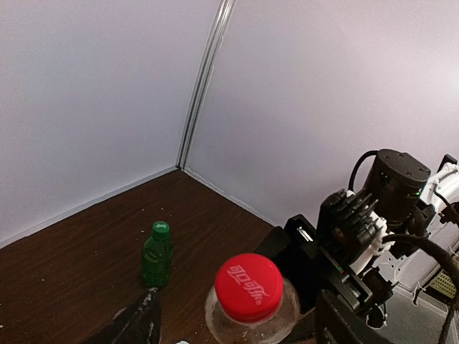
If a sideways scanning beam hits the green bottle near (156, 254) after the red cap near (249, 287), is it travelling toward the right or left? Return JSON.
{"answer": "left"}
Which side of the red cap near (249, 287), right or left as the camera sees it, would you poke so that it slides farther from the green bottle near (156, 254)? Return JSON.
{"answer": "left"}
Suppose the red cap near (249, 287) and the green bottle near (156, 254) traded spots. Would the red cap near (249, 287) then be nearer the camera than the green bottle near (156, 254)? Return JSON.
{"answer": "no"}
